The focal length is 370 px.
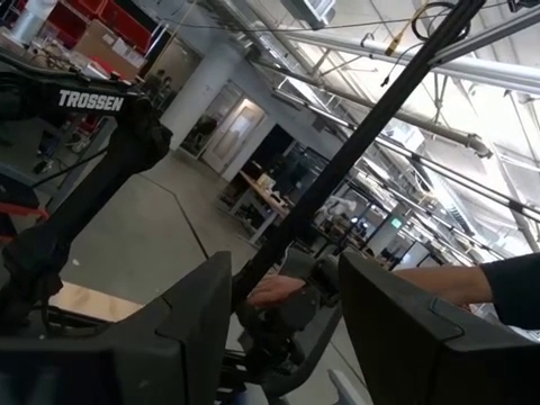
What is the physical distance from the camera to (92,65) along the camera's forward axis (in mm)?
2424

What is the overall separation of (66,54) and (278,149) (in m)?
3.782

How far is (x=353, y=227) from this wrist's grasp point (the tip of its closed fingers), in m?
5.520

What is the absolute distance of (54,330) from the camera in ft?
2.019

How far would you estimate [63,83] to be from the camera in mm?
386

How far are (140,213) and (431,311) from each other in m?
4.078

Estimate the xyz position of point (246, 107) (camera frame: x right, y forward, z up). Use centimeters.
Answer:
(-37.3, 577.4, 150.5)

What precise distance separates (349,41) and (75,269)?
144.98 inches

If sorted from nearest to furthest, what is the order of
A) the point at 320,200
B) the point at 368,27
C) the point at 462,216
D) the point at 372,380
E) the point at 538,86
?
the point at 372,380
the point at 320,200
the point at 538,86
the point at 368,27
the point at 462,216

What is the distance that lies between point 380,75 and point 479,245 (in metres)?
2.759

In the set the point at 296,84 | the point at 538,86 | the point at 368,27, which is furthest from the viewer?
the point at 296,84

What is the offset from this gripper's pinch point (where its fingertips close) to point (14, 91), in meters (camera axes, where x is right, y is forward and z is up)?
(-0.248, 0.223, 0.125)

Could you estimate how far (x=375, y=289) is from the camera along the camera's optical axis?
0.265 ft

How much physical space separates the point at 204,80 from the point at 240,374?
211.38 inches

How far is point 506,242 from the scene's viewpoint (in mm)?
5101

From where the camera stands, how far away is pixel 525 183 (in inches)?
169.85

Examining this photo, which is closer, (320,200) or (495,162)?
(320,200)

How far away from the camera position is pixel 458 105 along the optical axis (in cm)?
394.8

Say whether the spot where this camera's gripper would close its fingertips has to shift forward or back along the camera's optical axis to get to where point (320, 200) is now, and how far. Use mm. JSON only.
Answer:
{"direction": "forward", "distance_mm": 635}

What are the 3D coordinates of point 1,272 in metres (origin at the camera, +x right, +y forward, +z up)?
(-0.489, 0.635, -0.128)

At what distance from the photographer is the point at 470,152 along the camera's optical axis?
446.2 cm

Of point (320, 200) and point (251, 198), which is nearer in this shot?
point (320, 200)

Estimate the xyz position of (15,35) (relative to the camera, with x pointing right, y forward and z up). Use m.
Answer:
(-1.252, 1.724, 0.821)

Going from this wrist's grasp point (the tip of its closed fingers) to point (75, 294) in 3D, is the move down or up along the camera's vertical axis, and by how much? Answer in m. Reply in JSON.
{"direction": "down", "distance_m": 0.178}

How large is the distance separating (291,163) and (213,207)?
1.442 m

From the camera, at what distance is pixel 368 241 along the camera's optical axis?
5446 mm
